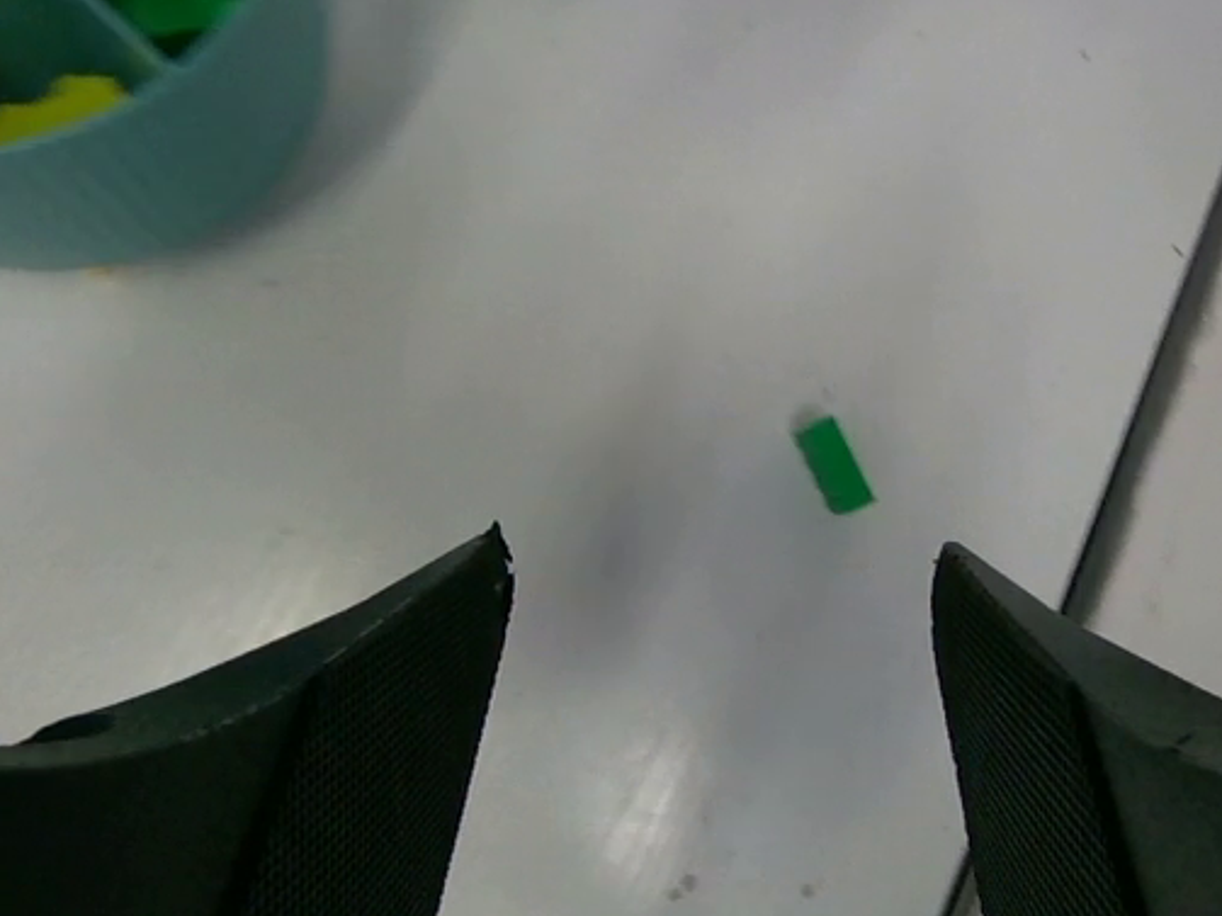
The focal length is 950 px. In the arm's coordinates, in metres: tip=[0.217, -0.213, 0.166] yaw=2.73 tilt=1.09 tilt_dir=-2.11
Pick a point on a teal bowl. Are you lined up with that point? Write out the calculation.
Teal bowl: pixel (142, 181)
Going straight down, the gripper lands at: (619, 590)
Gap right in the picture: about -0.122 m
Gap up in the picture: about 0.089 m
Picture right, in the arm's axes = (cos(yaw), sin(yaw)) = (cos(2.73), sin(2.73)) = (-0.916, 0.400)
Picture up, in the arm's axes = (-sin(yaw), cos(yaw)) = (-0.400, -0.916)
Move = gap right * picture right + gap up * picture up = -0.122 * (-0.916, 0.400) + 0.089 * (-0.400, -0.916) = (0.076, -0.130) m
Goal = tip + move = (0.217, -0.213) + (0.076, -0.130) = (0.293, -0.343) m
Length of the move = sqrt(0.076^2 + (-0.130)^2) = 0.151 m
Lined up (within 0.02 m)? 0.151 >= 0.02, so no
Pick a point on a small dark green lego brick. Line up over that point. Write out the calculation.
Small dark green lego brick: pixel (817, 436)
Going straight down, the gripper lands at: (619, 590)
Gap right in the picture: about 0.061 m
Gap up in the picture: about 0.052 m
Picture right, in the arm's axes = (cos(yaw), sin(yaw)) = (cos(2.73), sin(2.73)) = (-0.916, 0.400)
Picture up, in the arm's axes = (-sin(yaw), cos(yaw)) = (-0.400, -0.916)
Move = gap right * picture right + gap up * picture up = 0.061 * (-0.916, 0.400) + 0.052 * (-0.400, -0.916) = (-0.077, -0.023) m
Goal = tip + move = (0.217, -0.213) + (-0.077, -0.023) = (0.140, -0.236) m
Length of the move = sqrt((-0.077)^2 + (-0.023)^2) = 0.080 m
Lined up already (within 0.02 m)? 0.080 >= 0.02, so no
